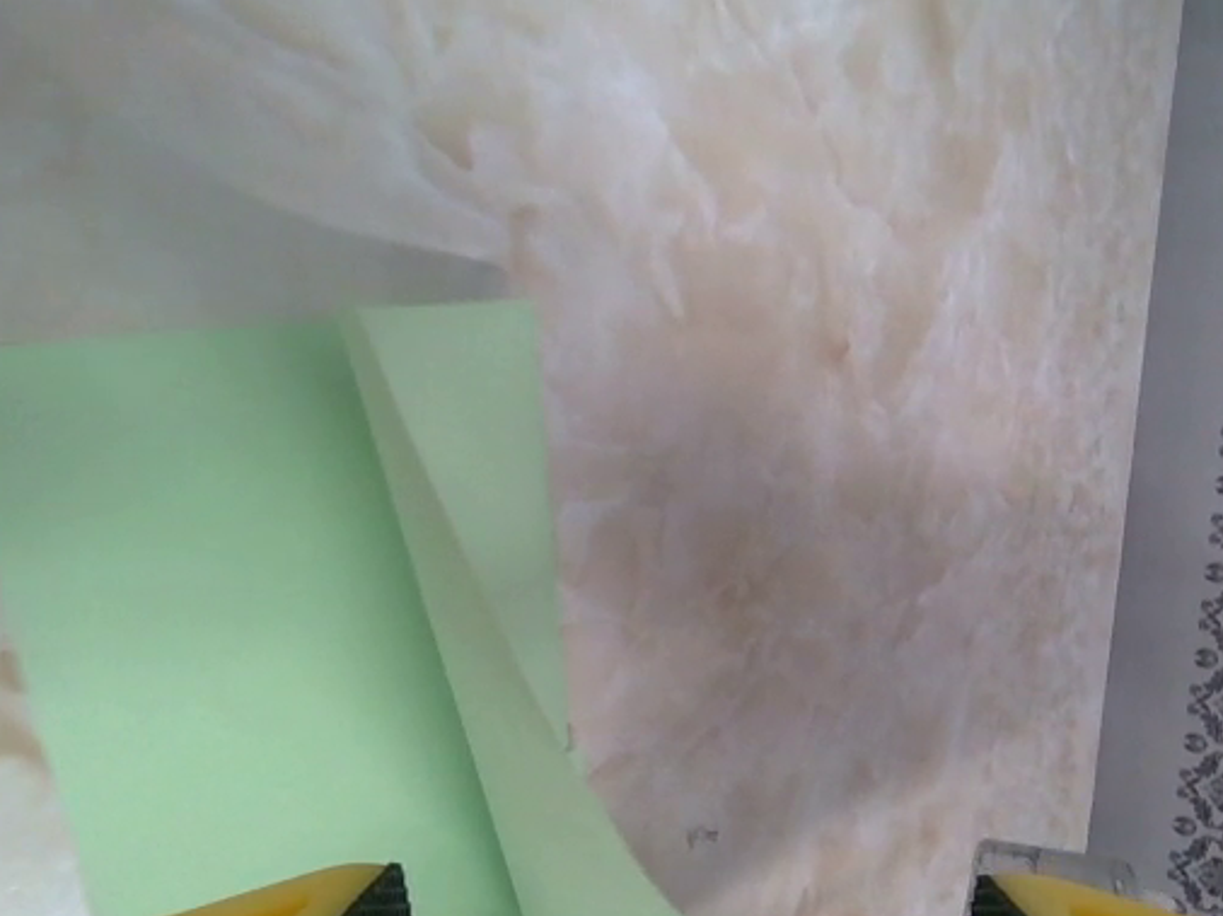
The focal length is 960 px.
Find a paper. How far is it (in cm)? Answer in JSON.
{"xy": [245, 706], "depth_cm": 16.0}
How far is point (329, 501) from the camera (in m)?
0.168
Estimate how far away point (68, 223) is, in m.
0.132
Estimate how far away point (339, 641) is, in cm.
17.3
